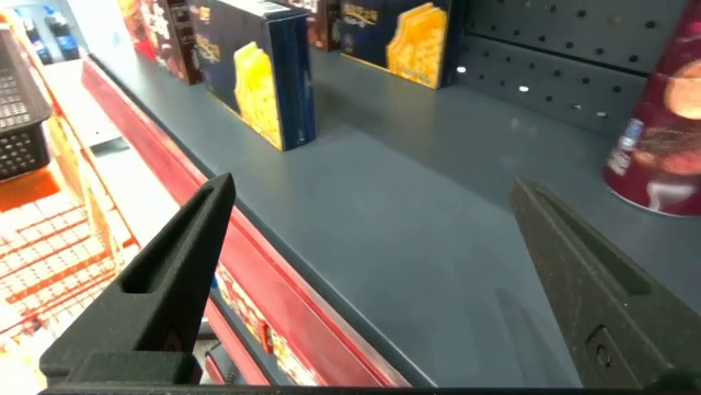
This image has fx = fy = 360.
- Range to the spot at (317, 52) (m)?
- ~0.53m
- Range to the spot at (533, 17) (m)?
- ~0.37m
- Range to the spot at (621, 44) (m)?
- ~0.33m
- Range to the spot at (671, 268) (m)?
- ~0.25m
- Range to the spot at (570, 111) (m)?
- ~0.38m
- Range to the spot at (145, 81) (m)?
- ~0.46m
